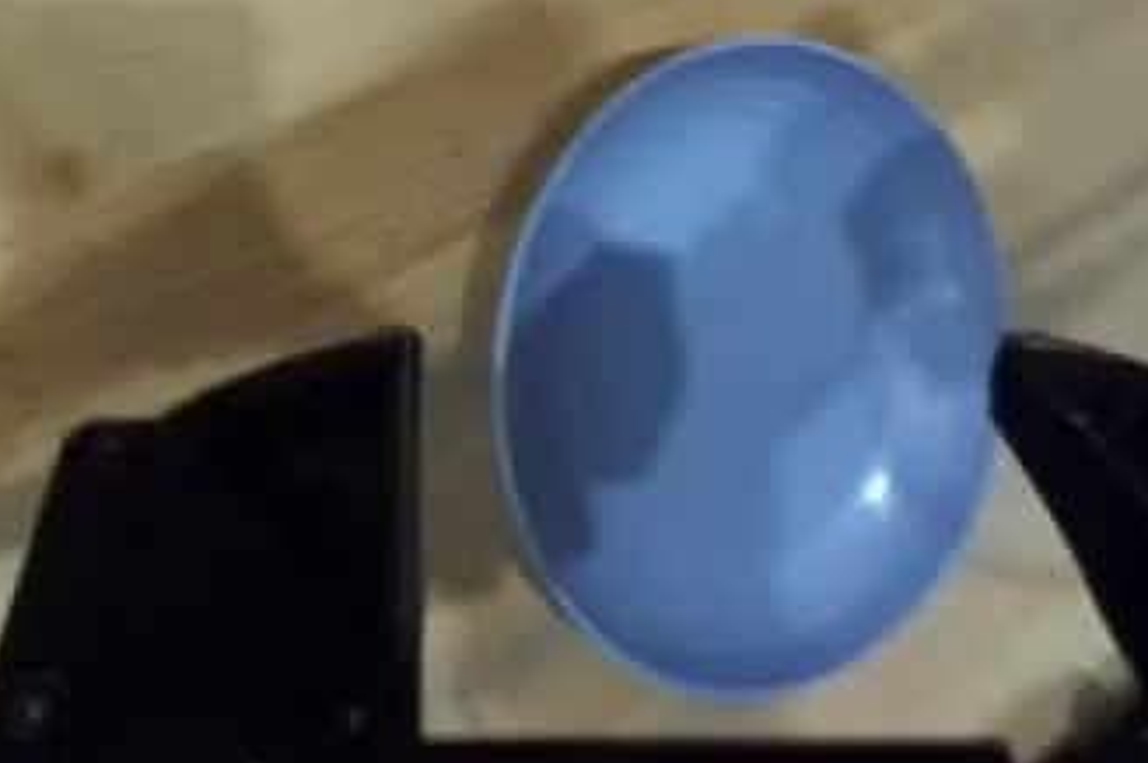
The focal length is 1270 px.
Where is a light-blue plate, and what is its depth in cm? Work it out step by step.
Position in the image: (750, 316)
Edge pixels: (749, 40), (749, 691)
Apparent size = 691 − 40 = 651 px
Actual size ≈ 17.5 cm
Depth = focal length × actual size ÷ apparent size = 1270 × 17.5 ÷ 651 = 34.1 cm
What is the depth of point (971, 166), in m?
0.402
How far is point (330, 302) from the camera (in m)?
0.308
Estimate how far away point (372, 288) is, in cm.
31.3
